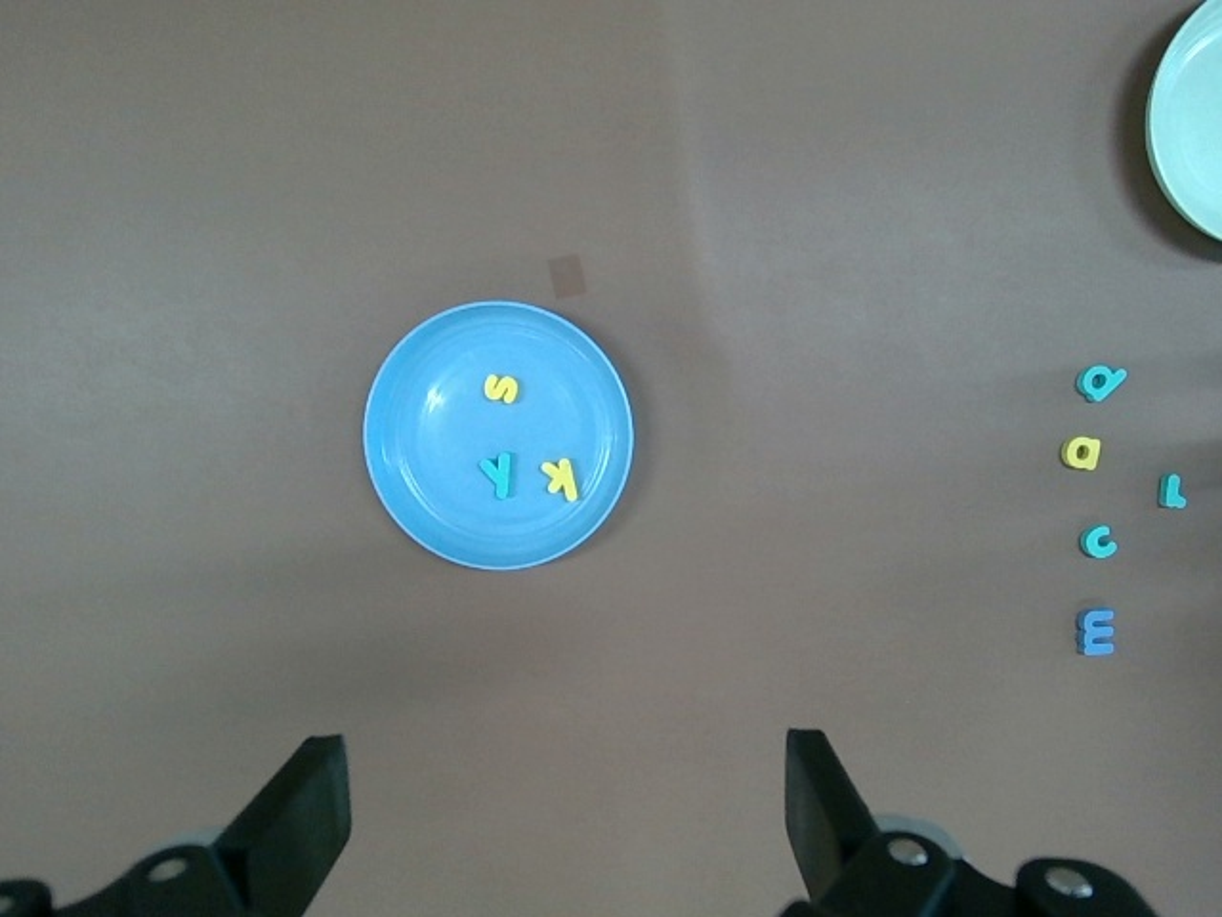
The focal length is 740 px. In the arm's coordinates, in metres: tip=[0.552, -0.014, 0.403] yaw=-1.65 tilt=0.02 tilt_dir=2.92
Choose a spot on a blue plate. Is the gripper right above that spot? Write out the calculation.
Blue plate: pixel (413, 478)
Where the gripper would land: (605, 494)
Gap right in the image ≈ -0.146 m
Gap up in the image ≈ 0.014 m
Image right, in the arm's axes = (cos(yaw), sin(yaw)) = (cos(-1.65), sin(-1.65)) = (-0.079, -0.997)
Image up, in the arm's axes = (-sin(yaw), cos(yaw)) = (0.997, -0.079)
Move = gap right × image right + gap up × image up = -0.146 × (-0.079, -0.997) + 0.014 × (0.997, -0.079) = (0.025, 0.144) m
Goal = tip + move = (0.552, -0.014) + (0.025, 0.144) = (0.577, 0.130) m
Length of the move = √(0.025² + 0.144²) = 0.146 m
Lined up (within 0.02 m)? 0.146 ≥ 0.02, so no
